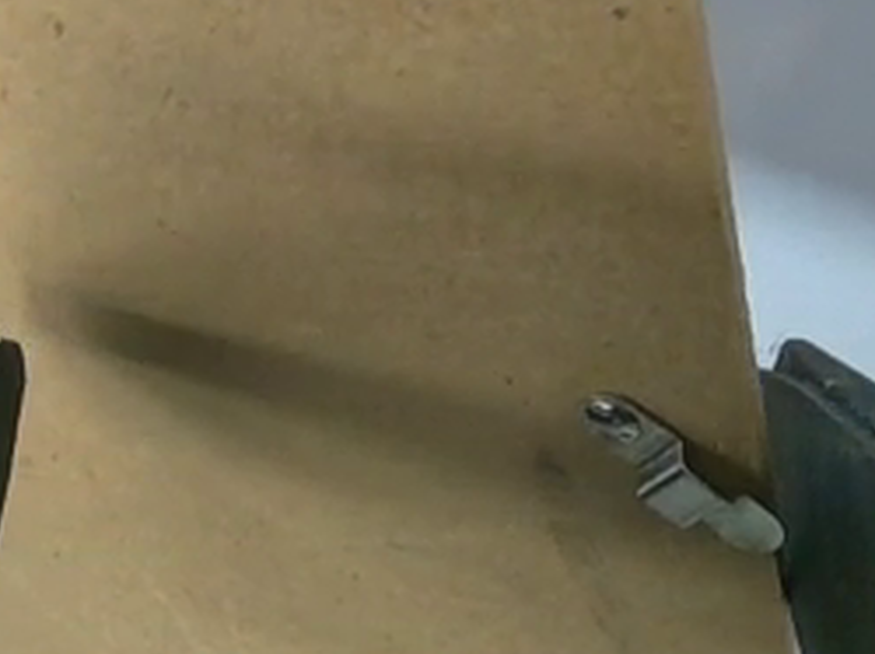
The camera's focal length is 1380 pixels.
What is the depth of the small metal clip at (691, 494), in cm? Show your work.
Actual span ~ 2.2 cm
Endpoints: (585, 404), (759, 551)
Span in the image = sqrt((759 - 585)**2 + (551 - 404)**2) = 228 px
Distance = focal length * actual span / span in the image = 1380 * 2.2 / 228 = 13.3 cm
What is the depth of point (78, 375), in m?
0.166
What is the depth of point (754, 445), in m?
0.124
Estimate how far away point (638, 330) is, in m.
0.123
